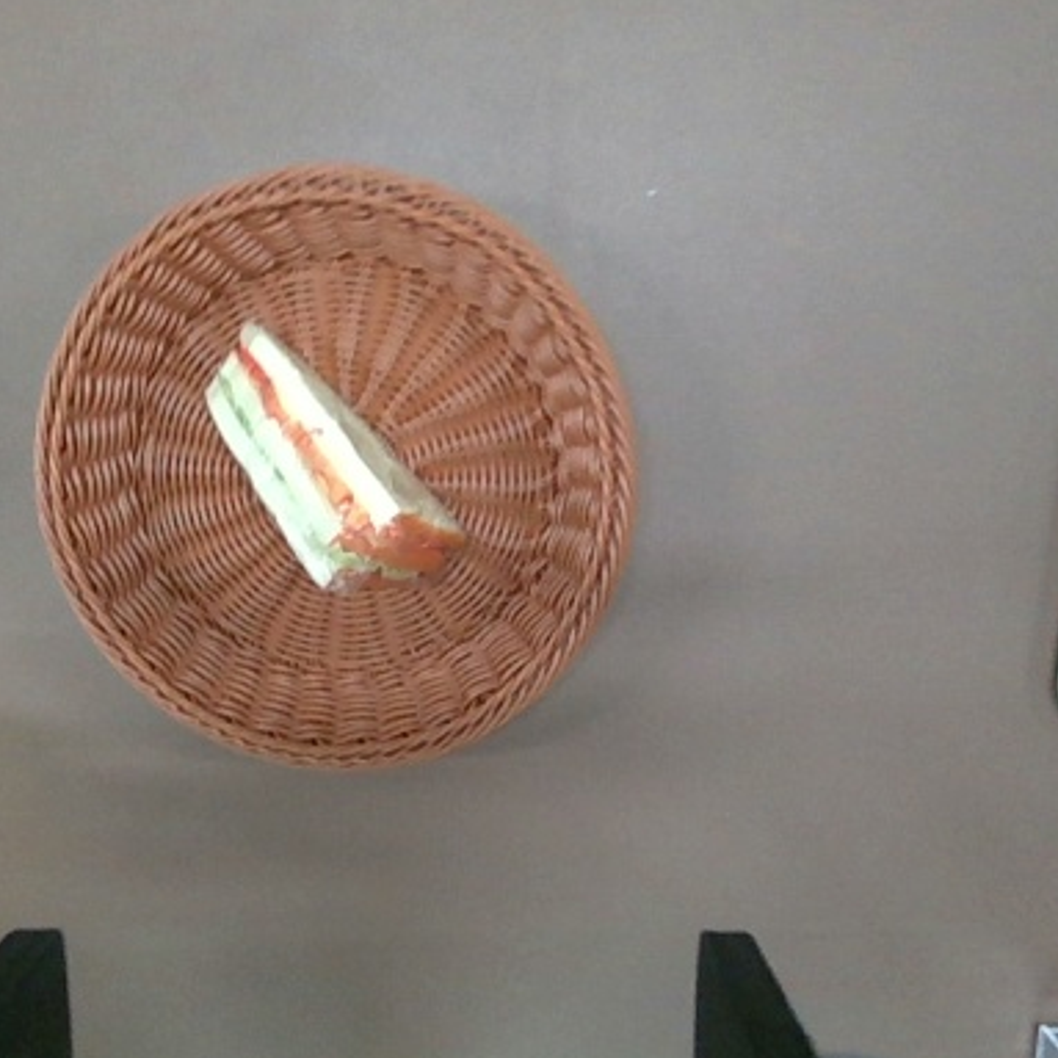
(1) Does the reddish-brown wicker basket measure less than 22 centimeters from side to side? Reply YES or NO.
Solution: NO.
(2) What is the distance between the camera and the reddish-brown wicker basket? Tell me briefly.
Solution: Looks like 56.0 centimeters.
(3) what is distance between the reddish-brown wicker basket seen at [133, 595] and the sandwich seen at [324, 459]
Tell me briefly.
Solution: They're about 15.5 centimeters apart.
